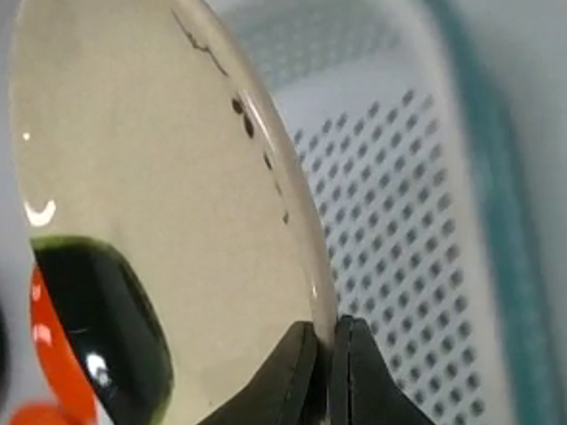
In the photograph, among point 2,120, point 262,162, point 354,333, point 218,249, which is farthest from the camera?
point 2,120

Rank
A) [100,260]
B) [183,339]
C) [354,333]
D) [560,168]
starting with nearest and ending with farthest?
[354,333] → [183,339] → [100,260] → [560,168]

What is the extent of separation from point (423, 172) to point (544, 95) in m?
0.07

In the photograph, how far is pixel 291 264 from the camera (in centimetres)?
17.1

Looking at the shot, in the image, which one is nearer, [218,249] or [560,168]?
[218,249]

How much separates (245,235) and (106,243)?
0.07 meters

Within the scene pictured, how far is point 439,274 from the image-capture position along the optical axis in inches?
13.82

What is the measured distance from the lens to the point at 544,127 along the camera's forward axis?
1.048 ft

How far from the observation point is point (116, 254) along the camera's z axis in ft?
0.75

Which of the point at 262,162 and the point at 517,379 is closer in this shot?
the point at 262,162

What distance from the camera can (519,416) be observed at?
0.789ft

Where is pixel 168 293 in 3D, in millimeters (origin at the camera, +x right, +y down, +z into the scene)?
(-31, 22, 213)

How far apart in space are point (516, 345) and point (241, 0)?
0.600 ft

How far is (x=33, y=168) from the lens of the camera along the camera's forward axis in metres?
0.24

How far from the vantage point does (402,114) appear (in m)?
0.36

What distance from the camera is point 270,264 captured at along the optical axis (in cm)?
17.7

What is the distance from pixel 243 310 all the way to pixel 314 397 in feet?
0.27

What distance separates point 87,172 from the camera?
226 millimetres

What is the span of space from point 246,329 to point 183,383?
3.7 cm

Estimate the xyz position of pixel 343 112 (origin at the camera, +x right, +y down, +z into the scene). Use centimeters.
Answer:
(3.1, -5.1, 39.2)

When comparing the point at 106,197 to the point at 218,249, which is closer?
the point at 218,249

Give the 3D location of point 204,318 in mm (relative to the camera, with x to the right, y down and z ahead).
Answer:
(-20, 28, 203)

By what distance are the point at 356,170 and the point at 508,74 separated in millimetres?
92
